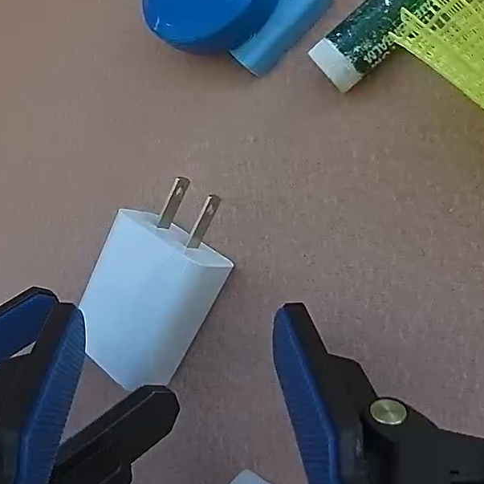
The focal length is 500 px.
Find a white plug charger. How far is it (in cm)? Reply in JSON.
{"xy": [154, 284], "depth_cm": 13.8}
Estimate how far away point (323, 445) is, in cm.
7.4
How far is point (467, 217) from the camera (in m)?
0.112
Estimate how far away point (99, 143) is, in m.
0.190
